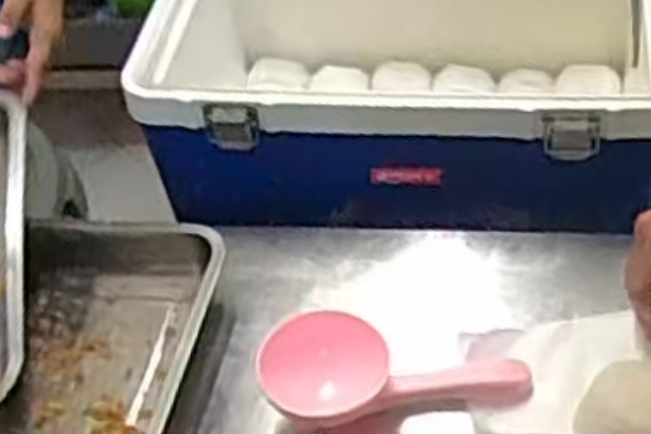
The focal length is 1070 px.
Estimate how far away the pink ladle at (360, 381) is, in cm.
86.1
